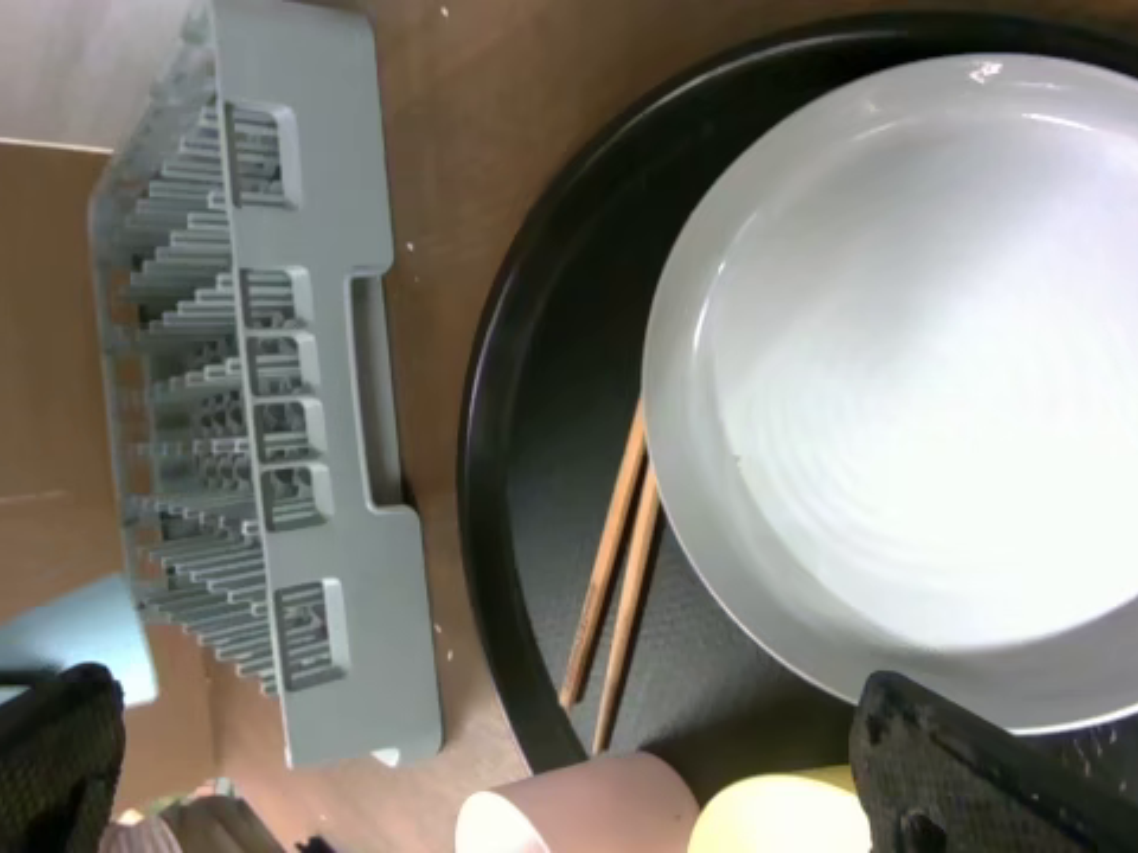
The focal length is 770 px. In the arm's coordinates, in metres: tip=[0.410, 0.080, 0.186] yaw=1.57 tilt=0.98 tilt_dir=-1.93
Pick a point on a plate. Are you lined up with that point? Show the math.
Plate: at (947, 354)
Going straight down, the gripper lands at: (1058, 504)
Gap right in the image ≈ -0.031 m
Gap up in the image ≈ 0.039 m
Image right, in the arm's axes = (cos(yaw), sin(yaw)) = (cos(1.57), sin(1.57)) = (0.001, 1.000)
Image up, in the arm's axes = (-sin(yaw), cos(yaw)) = (-1.000, 0.001)
Move = gap right × image right + gap up × image up = -0.031 × (0.001, 1.000) + 0.039 × (-1.000, 0.001) = (-0.039, -0.031) m
New position = tip + move = (0.410, 0.080) + (-0.039, -0.031) = (0.371, 0.049) m
Distance to move = √((-0.039)² + (-0.031)²) = 0.050 m
Lined up (within 0.02 m)? 0.050 ≥ 0.02, so no
